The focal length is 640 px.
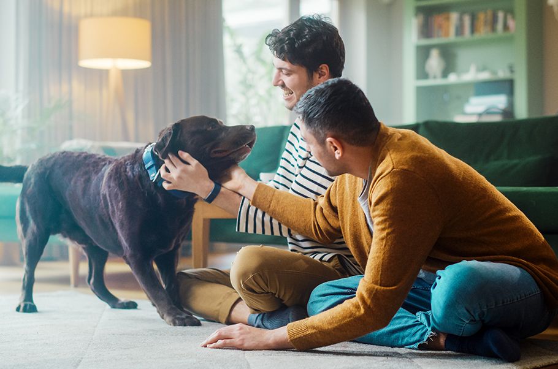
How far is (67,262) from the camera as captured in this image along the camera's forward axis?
3.94 m

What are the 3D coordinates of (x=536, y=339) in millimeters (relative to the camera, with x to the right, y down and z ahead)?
(704, 424, 1744)

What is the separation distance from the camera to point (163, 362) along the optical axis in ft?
4.55

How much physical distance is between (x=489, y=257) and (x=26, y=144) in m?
3.43

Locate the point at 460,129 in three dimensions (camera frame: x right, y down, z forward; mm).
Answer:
(872, -267, 3076)

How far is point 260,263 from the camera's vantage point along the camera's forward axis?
5.45 ft

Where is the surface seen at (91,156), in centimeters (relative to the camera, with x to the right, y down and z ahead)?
(-61, -9, 209)

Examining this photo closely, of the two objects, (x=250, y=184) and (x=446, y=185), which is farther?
(x=250, y=184)

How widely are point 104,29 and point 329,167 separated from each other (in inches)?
124

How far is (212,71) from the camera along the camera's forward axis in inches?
208

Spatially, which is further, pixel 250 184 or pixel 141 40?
pixel 141 40

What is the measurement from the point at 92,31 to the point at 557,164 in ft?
9.64

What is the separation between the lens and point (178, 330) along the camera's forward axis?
178 cm

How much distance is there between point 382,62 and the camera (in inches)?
235

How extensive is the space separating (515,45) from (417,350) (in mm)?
3994

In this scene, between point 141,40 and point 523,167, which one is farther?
point 141,40

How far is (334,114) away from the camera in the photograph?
132 cm

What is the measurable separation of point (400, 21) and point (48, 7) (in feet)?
10.3

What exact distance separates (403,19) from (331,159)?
477 centimetres

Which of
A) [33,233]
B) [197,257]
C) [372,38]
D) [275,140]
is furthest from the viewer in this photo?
[372,38]

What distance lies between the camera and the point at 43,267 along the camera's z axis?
366 centimetres

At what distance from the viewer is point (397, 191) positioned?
1.26 metres

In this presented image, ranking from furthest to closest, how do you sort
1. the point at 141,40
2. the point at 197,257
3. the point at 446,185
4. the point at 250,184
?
the point at 141,40
the point at 197,257
the point at 250,184
the point at 446,185
